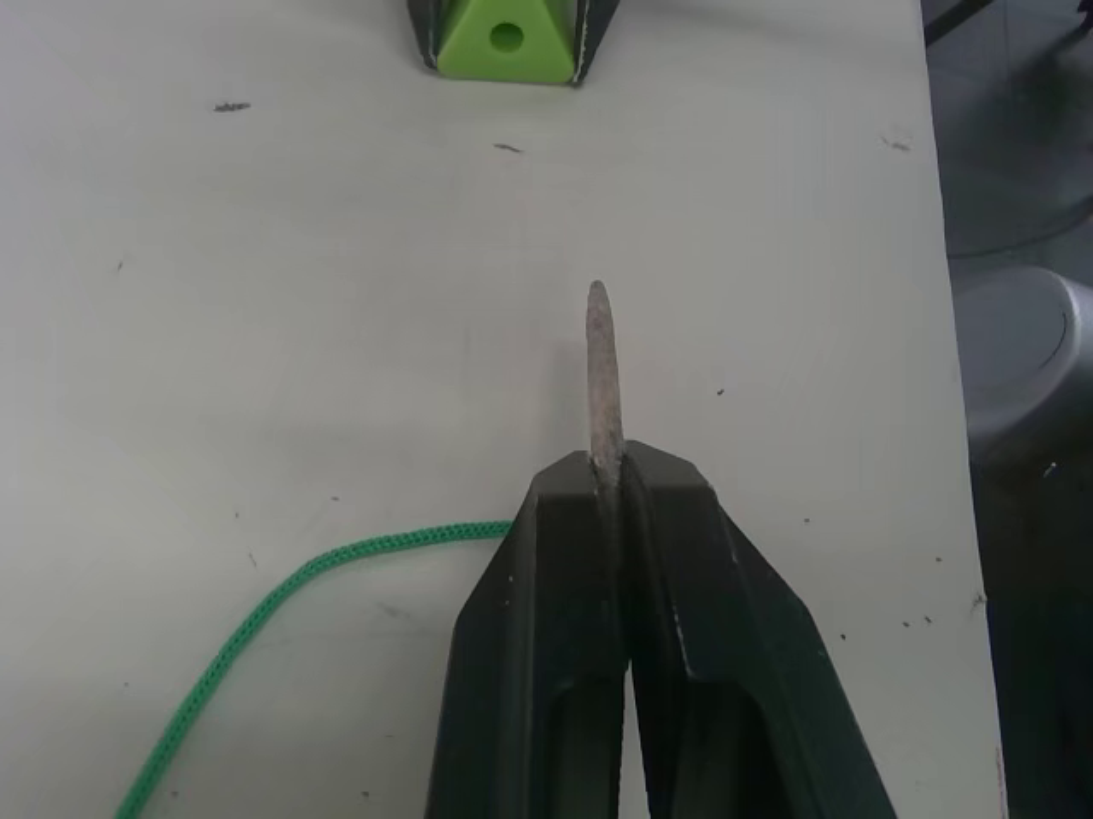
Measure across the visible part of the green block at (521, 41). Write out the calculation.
Actual span ≈ 2.9 cm
Edges: (441, 41), (569, 41)
Apparent span = 569 − 441 = 128 px
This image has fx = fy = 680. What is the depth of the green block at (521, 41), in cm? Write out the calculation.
Distance = focal length × actual span ÷ apparent span = 680 × 2.9 ÷ 128 = 15.4 cm
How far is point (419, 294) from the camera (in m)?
0.13
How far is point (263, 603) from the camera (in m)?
0.10
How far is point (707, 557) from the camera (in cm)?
6.8
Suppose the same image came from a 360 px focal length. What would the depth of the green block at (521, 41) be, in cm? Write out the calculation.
Distance = focal length × actual span ÷ apparent span = 360 × 2.9 ÷ 128 = 8.2 cm
